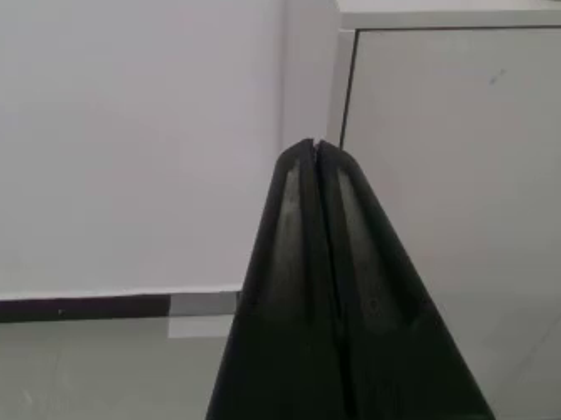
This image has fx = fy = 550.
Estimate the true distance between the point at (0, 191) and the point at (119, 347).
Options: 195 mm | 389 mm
389 mm
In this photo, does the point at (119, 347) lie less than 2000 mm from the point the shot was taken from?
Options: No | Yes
Yes
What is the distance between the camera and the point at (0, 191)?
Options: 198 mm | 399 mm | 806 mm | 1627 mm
806 mm
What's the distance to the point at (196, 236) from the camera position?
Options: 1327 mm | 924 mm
924 mm
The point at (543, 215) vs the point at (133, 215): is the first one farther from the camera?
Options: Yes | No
No
